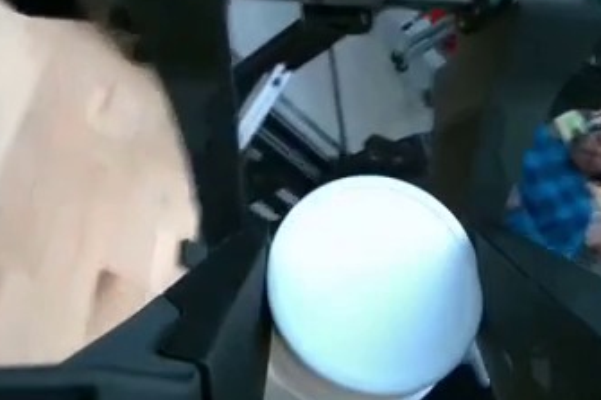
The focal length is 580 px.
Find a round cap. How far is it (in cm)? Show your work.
Pixel: (372, 271)
Endpoints: (374, 176), (374, 393)
Size in pixels = 393 - 176 = 217 px
True size ≈ 3.6 cm
Distance from the camera = focal length * true size / size in pixels = 580 * 3.6 / 217 = 9.6 cm
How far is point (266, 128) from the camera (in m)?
0.72
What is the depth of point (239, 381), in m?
0.07
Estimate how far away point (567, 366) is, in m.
0.07
